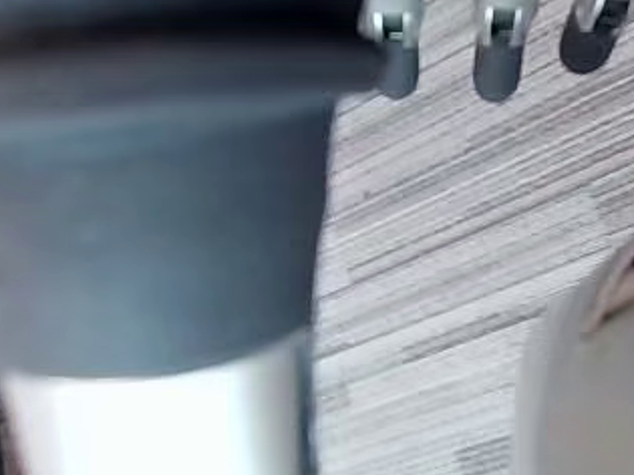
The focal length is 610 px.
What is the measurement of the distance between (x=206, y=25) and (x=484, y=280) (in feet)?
1.770

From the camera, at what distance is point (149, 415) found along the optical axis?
7.4cm

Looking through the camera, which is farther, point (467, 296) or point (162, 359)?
point (467, 296)

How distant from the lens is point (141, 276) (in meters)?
0.065

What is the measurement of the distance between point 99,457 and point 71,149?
0.127 feet

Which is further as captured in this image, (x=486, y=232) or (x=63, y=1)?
(x=486, y=232)

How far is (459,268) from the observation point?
22.59 inches

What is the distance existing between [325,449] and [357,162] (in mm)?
302

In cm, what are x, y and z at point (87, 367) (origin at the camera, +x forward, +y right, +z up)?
(7.2, -2.5, -1.5)

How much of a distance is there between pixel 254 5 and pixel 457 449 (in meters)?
0.569

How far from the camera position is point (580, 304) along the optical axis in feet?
0.323

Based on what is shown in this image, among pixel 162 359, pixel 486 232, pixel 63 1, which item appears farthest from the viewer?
pixel 486 232

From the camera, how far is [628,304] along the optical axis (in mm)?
69

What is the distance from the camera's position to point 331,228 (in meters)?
0.653

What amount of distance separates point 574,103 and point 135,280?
0.548 metres

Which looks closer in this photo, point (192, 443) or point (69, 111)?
point (69, 111)

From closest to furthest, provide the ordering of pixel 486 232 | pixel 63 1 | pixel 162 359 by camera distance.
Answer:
pixel 63 1 → pixel 162 359 → pixel 486 232

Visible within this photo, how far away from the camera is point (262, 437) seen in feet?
0.260

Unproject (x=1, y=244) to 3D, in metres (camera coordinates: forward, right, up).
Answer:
(0.063, -0.030, -0.001)

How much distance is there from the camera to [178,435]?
74 mm

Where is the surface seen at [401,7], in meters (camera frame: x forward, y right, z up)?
(0.145, 0.021, 0.056)

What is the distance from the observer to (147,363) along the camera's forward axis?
7.1 cm

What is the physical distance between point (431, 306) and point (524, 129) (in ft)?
0.636
